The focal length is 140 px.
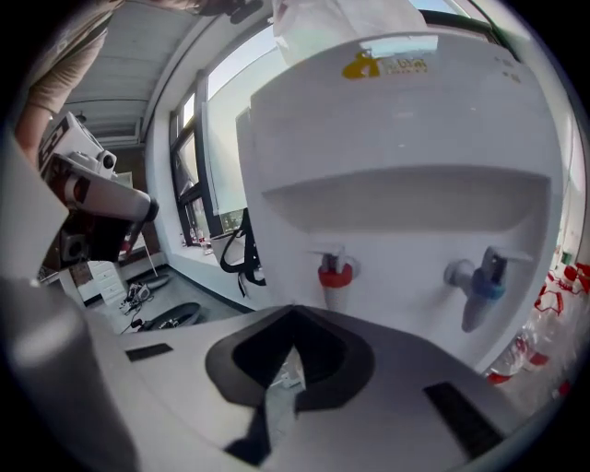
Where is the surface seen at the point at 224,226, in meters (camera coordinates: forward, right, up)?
(1.341, -0.747, 0.108)

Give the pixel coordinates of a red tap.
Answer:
(335, 272)

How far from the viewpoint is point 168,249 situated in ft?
5.386

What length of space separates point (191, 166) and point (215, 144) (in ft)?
2.148

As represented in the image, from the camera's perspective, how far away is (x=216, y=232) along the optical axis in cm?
130.7

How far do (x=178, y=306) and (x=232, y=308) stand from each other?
0.519 m

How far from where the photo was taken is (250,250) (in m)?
0.642

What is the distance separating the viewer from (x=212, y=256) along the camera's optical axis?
114.6cm

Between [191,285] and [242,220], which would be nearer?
[242,220]

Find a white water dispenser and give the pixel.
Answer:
[406,183]

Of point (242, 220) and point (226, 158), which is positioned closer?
point (242, 220)

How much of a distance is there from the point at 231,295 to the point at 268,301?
0.379 meters

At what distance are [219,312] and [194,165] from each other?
1650mm

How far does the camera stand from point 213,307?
1.004m

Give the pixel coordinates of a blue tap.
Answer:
(484, 282)

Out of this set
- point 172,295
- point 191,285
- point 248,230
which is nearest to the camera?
point 248,230

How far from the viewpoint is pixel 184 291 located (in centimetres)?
125.0

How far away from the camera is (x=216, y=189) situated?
123.1 centimetres

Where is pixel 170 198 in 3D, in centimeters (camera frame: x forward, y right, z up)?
(151.9, -177.9, 53.7)

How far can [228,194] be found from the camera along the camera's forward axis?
1.166 m
